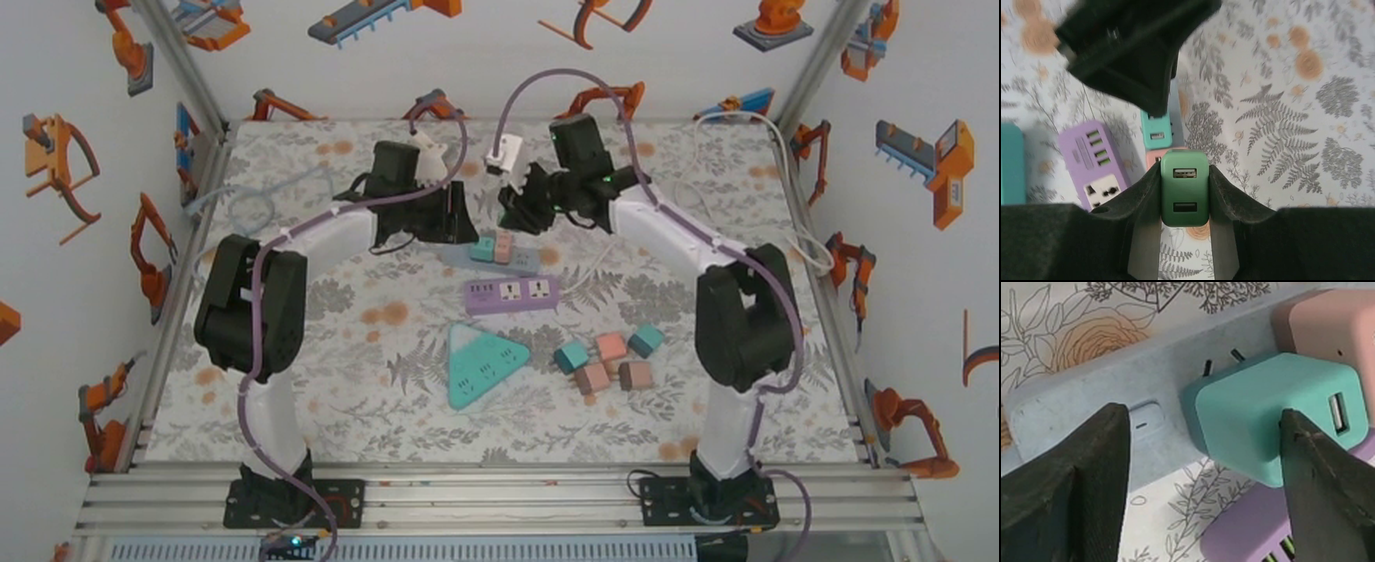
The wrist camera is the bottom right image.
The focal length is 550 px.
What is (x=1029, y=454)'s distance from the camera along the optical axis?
0.556 ft

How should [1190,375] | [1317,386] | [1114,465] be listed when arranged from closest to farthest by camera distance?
1. [1114,465]
2. [1317,386]
3. [1190,375]

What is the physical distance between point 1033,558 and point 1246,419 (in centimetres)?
8.7

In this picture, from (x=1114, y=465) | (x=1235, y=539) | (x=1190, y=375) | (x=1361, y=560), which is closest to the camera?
(x=1361, y=560)

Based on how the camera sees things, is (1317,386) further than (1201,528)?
No

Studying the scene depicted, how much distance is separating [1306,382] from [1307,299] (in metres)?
0.043

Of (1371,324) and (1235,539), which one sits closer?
(1371,324)

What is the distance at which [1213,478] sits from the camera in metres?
0.232

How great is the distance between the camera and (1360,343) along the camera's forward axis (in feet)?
0.518

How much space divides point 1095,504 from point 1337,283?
0.467 ft

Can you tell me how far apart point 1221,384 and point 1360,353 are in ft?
0.140

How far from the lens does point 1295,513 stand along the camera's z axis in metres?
0.122

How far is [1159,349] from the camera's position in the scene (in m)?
0.180

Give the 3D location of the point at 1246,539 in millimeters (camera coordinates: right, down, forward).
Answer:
(23, 44, 216)

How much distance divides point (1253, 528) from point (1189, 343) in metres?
0.080

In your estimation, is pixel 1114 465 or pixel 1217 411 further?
pixel 1217 411

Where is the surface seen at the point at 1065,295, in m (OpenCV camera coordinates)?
(-0.044, -0.045, 0.191)

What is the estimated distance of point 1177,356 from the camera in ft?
0.600

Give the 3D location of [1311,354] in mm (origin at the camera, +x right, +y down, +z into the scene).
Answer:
(41, -22, 178)

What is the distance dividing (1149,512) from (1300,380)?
0.094 meters

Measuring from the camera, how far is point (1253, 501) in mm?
232

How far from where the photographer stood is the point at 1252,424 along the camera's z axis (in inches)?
5.89

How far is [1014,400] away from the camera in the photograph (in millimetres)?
175
